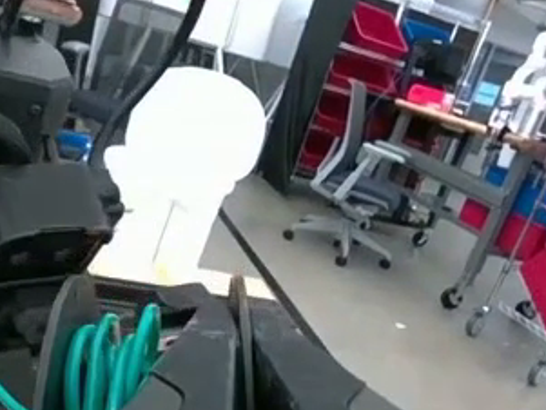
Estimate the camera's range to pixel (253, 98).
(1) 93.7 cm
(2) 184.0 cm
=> 2
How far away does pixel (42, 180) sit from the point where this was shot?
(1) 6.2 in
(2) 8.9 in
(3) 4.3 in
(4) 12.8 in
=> 2
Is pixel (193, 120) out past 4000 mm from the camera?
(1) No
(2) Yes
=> 1
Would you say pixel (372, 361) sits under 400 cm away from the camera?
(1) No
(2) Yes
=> 2
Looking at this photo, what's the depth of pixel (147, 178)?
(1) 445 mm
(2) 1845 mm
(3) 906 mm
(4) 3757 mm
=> 2
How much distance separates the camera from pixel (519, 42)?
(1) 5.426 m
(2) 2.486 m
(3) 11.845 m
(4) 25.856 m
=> 1
